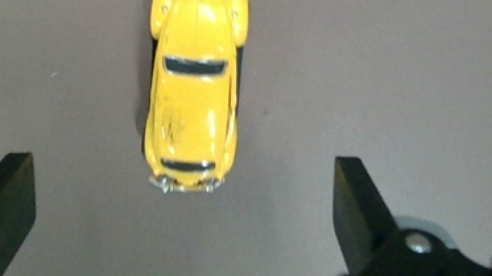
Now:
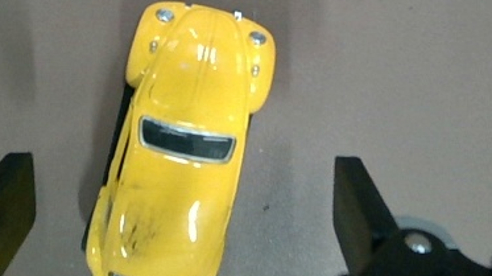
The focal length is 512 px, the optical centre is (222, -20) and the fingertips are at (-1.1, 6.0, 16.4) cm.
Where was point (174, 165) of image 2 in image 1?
[189, 82]
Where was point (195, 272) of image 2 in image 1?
[217, 150]
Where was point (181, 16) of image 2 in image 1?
out of view
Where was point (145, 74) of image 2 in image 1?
[162, 28]
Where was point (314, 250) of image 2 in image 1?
[305, 138]
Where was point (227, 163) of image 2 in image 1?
[224, 76]
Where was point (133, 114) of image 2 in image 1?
[158, 56]
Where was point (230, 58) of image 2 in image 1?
[216, 9]
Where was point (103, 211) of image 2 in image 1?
[150, 125]
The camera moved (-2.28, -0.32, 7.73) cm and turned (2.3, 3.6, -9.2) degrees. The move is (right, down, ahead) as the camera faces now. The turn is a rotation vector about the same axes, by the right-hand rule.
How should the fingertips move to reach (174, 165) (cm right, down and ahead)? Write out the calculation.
Same point in image 1: (189, 82)
Lens distortion: small
With the camera's turn undone = (189, 82) rotated by (-2.3, -3.6, 9.2) degrees = (138, 95)
Disparity in y = 95 - 165 = -70 px
Pixels from centre = 95 - (-20) = 115 px
Depth = (focal length * move down - pixels from centre * move ahead) / disparity = (512 * (-0.32) - 115 * 7.73) / (-70) = (-163.84 - 888.95) / (-70) = -1052.79 / (-70) = 15.0 cm
Right of the camera = (x - centre x) * depth / focal length = (174 - 222) * 15.0 / 512 = -1.4 cm
Down from the camera = (y - centre y) * depth / focal length = (165 - (-20)) * 15.0 / 512 = 5.4 cm
Offset = (right, down, depth) - fingertips = (-1.4, 5.4, 15.0) - (-1.1, 6.0, 16.4) = (-0.3, -0.6, -1.4) cm
Between the fingers? yes
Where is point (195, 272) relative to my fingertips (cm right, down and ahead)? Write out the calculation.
Same point in image 1: (217, 150)
Lens distortion: small
With the camera's turn undone = (217, 150) rotated by (-2.3, -3.6, 9.2) degrees = (155, 168)
Disparity in y = 168 - 272 = -104 px
Pixels from centre = 168 - (-20) = 188 px
Depth = (focal length * move down - pixels from centre * move ahead) / disparity = (512 * (-0.32) - 188 * 7.73) / (-104) = (-163.84 - 1453.24) / (-104) = -1617.08 / (-104) = 15.5 cm
Right of the camera = (x - centre x) * depth / focal length = (195 - 222) * 15.5 / 512 = -0.8 cm
Down from the camera = (y - centre y) * depth / focal length = (272 - (-20)) * 15.5 / 512 = 8.8 cm
Offset = (right, down, depth) - fingertips = (-0.8, 8.8, 15.5) - (-1.1, 6.0, 16.4) = (0.3, 2.8, -0.9) cm
Between the fingers? no
